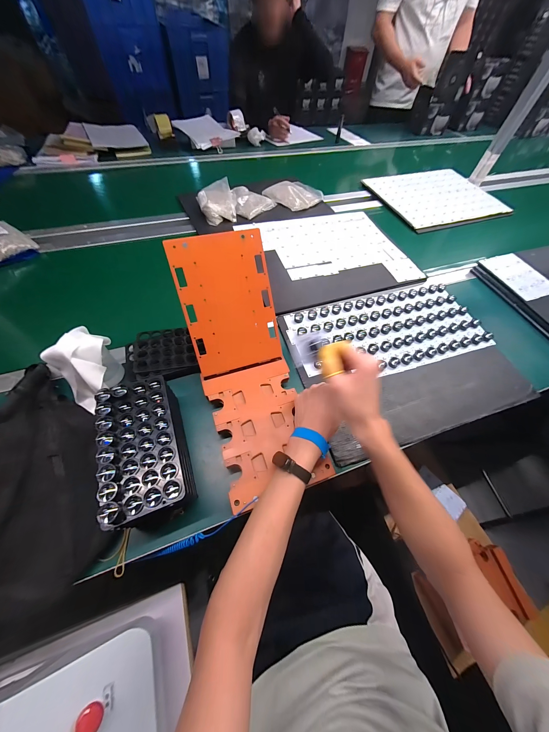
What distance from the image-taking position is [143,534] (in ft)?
1.185

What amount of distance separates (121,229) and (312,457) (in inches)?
34.17

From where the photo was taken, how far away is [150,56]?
1.552 metres

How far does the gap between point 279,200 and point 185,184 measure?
75.1 centimetres

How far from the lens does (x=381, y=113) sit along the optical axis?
148.4 centimetres

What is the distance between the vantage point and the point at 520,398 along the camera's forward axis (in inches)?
19.96

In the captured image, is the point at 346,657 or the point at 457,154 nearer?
the point at 346,657

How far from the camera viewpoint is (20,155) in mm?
892

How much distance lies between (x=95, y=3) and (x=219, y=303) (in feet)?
7.709

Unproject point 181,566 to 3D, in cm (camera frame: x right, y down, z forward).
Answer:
(-24.2, 51.9, 62.7)

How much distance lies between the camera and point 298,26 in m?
1.190

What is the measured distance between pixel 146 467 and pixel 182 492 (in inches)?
2.39

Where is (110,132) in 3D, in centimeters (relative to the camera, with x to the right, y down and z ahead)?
(-68.3, -97.3, 101.1)

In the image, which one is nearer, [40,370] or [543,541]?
[40,370]

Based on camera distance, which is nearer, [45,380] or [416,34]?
[45,380]

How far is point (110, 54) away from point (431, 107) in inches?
78.20

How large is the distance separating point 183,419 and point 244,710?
13.62 inches

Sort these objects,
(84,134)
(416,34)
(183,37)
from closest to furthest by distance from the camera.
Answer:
(84,134), (416,34), (183,37)

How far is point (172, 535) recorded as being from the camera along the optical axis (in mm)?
366

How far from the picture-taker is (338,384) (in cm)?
31.7

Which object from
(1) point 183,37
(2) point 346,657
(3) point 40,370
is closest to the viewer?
(2) point 346,657

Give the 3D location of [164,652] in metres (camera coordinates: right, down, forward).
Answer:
(-0.185, 0.483, 0.408)

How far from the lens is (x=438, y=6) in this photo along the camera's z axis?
1.148 m
